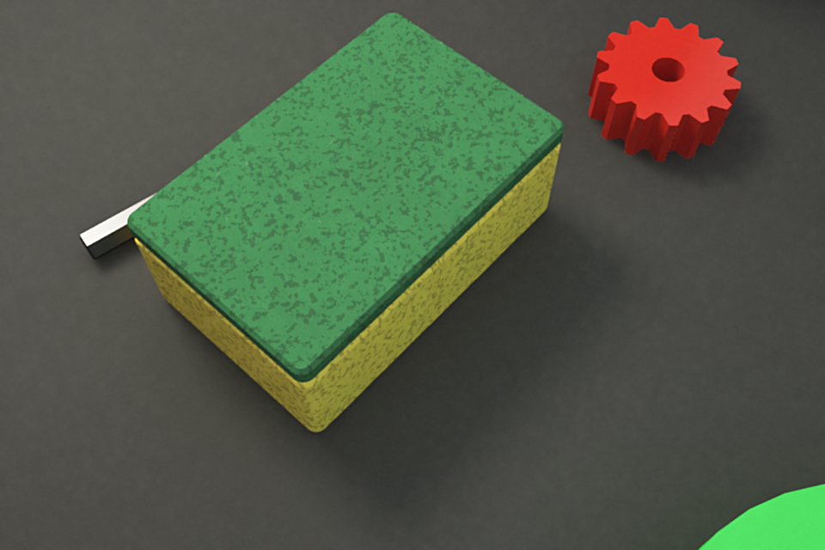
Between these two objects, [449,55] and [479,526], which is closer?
[479,526]

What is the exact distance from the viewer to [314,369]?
0.19 meters

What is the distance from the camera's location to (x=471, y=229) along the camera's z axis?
21.9cm

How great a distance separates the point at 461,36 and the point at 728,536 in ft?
0.57

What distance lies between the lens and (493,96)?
0.755 feet

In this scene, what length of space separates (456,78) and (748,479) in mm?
121

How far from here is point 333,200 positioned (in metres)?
0.21

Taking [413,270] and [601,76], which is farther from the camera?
[601,76]

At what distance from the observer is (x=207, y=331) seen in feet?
0.75

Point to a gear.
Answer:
(656, 102)

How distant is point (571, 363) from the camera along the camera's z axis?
23.3 cm

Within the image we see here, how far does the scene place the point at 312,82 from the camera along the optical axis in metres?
0.23

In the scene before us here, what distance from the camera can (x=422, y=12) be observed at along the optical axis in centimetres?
29.6

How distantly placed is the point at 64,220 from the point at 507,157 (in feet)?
0.41

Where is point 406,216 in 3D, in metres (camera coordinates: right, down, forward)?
(-0.002, -0.014, 0.212)

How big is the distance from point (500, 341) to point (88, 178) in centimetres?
12.8

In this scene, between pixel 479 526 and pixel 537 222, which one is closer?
pixel 479 526

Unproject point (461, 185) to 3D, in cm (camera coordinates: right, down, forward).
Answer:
(1.2, -2.1, 21.6)
